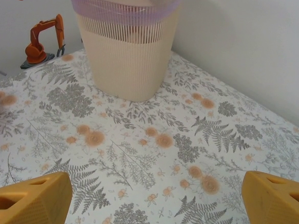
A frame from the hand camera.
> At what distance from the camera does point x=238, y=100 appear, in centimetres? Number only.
62.6
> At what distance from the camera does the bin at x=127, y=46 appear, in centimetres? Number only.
45.2
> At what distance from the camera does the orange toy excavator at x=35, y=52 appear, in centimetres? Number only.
73.0
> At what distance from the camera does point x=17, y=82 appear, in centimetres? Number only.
62.4
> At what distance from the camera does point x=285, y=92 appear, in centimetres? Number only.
59.7
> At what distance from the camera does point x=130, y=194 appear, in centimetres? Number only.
42.2
